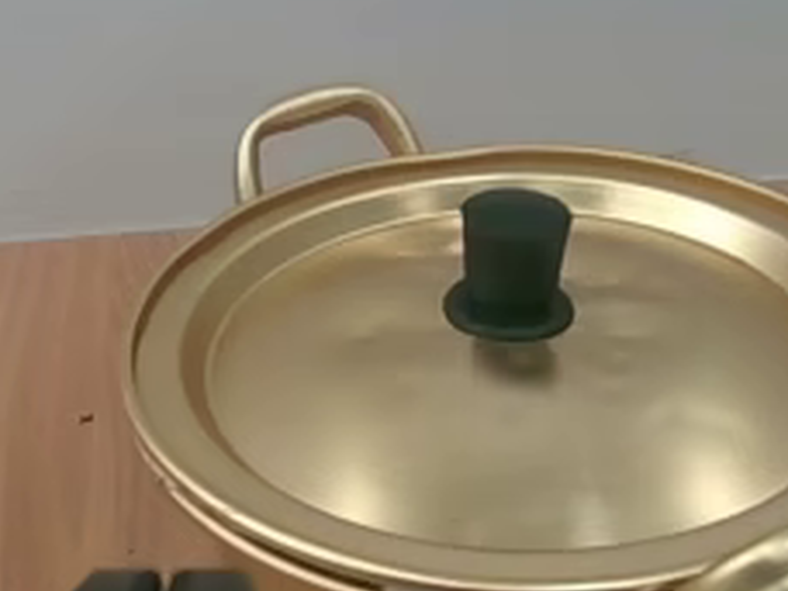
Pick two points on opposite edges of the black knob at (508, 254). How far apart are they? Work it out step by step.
Actual size ≈ 3.1 cm
Opposite edges: (508, 188), (508, 340)
Size in the image = 340 − 188 = 152 px
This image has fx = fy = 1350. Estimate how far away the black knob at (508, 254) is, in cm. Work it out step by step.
Depth = focal length × actual size / size in the image = 1350 × 3.1 / 152 = 27.5 cm
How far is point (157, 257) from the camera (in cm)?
47.4
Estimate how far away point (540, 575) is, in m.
0.22
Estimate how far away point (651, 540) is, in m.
0.23
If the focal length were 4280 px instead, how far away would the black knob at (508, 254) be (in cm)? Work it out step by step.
Depth = focal length × actual size / size in the image = 4280 × 3.1 / 152 = 87.3 cm
